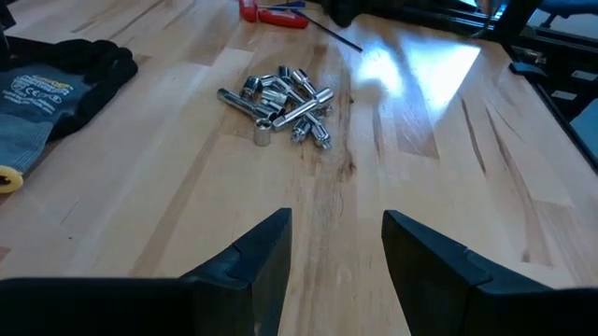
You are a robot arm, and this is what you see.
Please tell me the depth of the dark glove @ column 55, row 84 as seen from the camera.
10.2 inches

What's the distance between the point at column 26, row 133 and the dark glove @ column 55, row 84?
2.3 inches

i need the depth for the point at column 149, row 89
12.2 inches

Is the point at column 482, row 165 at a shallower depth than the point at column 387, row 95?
yes

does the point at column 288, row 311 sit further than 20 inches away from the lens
no

